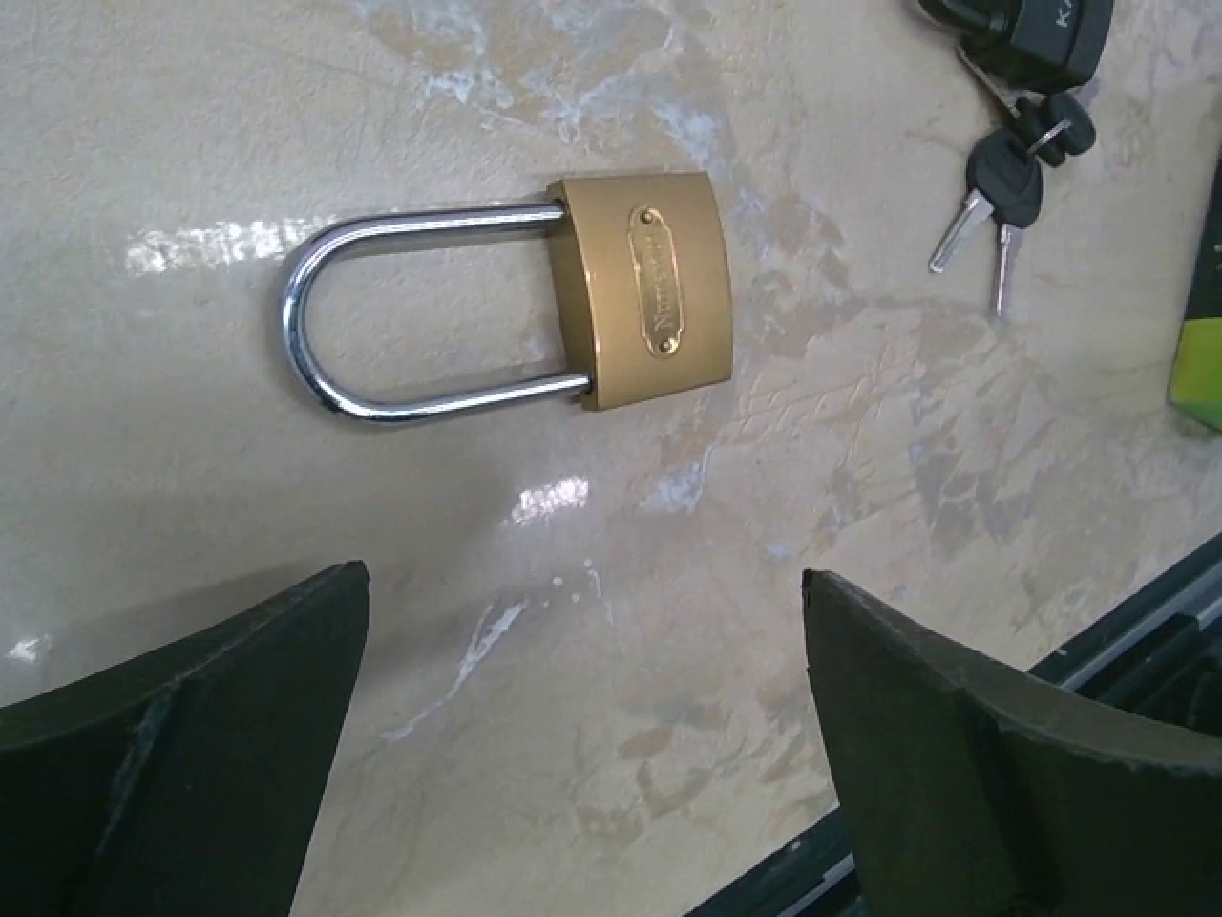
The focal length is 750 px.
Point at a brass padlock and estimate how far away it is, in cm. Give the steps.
Position in the image: (638, 243)
Endpoints: (284, 325), (728, 280)
Size in the image = sqrt((728 - 284)**2 + (325 - 280)**2) = 446 px
True size ~ 11.1 cm
Depth = focal length * true size / size in the image = 750 * 11.1 / 446 = 18.7 cm
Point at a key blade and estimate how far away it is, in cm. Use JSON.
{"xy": [978, 209], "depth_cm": 27.6}
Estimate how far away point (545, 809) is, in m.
0.208
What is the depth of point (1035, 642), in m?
0.344
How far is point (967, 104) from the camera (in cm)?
27.4
